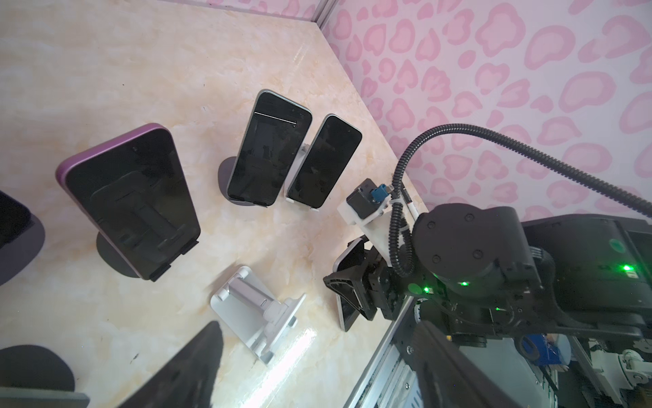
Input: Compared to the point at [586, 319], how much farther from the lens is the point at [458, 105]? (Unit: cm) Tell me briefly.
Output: Depth-wise, the point at [458, 105] exceeds the point at [586, 319] by 42.1 cm.
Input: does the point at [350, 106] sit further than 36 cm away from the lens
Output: yep
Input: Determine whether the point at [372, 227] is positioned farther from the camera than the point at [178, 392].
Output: yep
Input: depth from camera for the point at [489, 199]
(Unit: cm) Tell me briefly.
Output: The point at [489, 199] is at a depth of 62.4 cm.
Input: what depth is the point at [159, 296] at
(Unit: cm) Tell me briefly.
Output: Along the camera's viewing axis, the point at [159, 296] is 26.8 cm out.
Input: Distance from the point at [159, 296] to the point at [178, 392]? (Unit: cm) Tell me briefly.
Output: The point at [159, 296] lies at a distance from the point at [178, 392] of about 25.5 cm.
